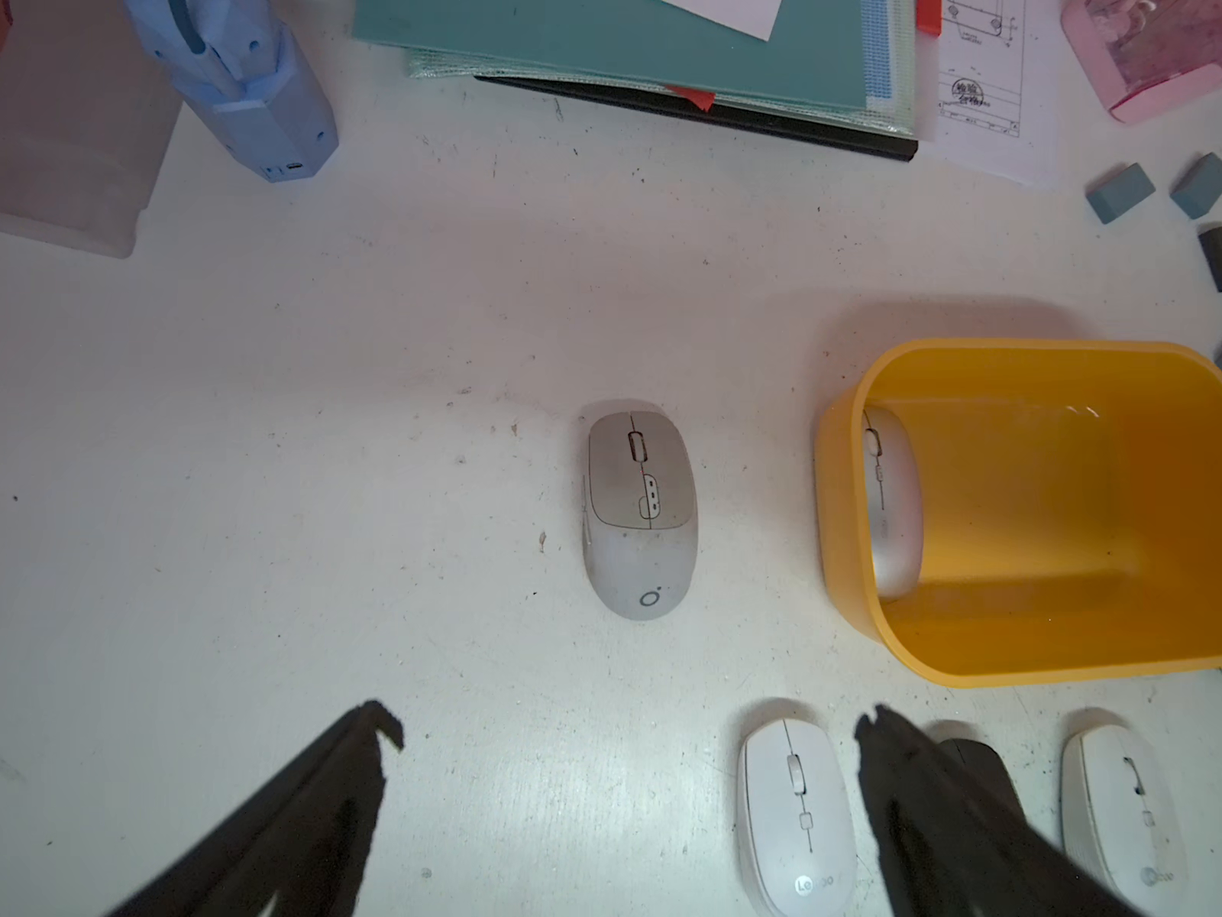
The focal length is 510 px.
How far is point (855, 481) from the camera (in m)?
0.260
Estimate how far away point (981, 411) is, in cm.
33.9
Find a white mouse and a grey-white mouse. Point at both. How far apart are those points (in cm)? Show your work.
White mouse: at (793, 819), depth ~ 27.9 cm
Grey-white mouse: at (641, 513), depth ~ 26.6 cm
Difference in the image plane ~ 17.8 cm
Depth difference = 27.9 - 26.6 = 1.3 cm
Straight-line distance = sqrt(difference in the image plane**2 + depth difference**2) = sqrt(17.8**2 + 1.3**2) = 17.8 cm
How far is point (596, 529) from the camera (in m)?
0.265
